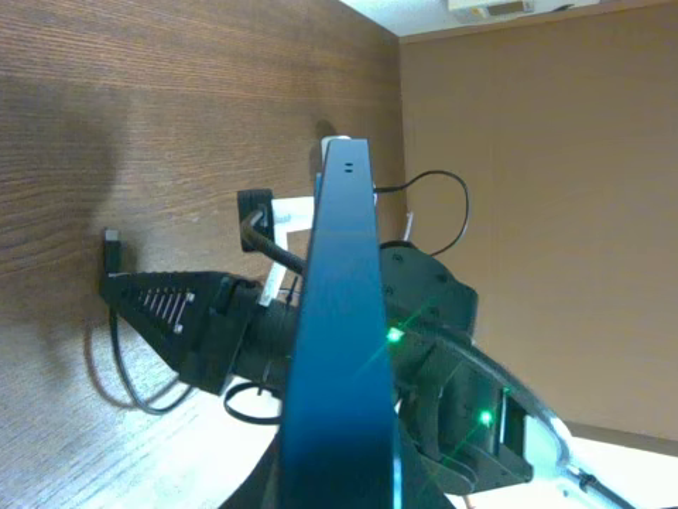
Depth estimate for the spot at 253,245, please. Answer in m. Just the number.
0.30
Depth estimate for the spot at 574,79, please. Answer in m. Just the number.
0.81
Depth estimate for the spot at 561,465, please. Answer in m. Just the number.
0.30
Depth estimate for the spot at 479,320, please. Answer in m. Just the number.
0.99
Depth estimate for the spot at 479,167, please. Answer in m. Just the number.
0.92
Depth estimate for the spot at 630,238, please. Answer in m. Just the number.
0.83
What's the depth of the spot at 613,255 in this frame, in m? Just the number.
0.85
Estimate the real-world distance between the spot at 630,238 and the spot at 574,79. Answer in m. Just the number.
0.31
